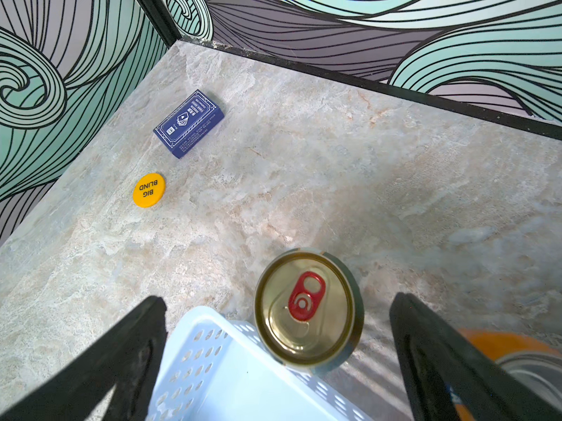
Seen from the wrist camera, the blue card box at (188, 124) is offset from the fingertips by 5 inches to the left.
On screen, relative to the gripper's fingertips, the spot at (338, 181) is higher.
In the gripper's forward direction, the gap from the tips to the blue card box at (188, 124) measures 12 inches.
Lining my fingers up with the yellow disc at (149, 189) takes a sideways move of 7 inches to the left.
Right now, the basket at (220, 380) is 6 inches from the gripper tips.
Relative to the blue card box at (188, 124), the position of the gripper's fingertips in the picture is lower.
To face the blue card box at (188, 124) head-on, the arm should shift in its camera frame up.
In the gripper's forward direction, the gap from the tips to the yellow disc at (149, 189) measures 10 inches.
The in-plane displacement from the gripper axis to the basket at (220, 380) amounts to 2 inches to the left and 5 inches down.
